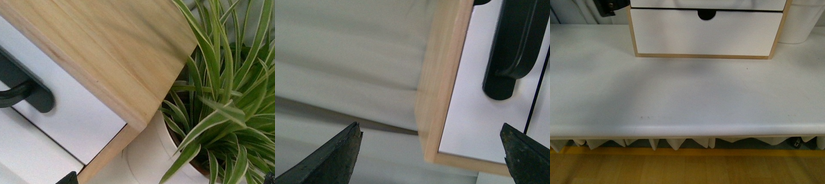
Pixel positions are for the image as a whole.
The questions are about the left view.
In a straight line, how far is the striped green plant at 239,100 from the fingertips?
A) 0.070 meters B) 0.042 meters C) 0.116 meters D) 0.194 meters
D) 0.194 meters
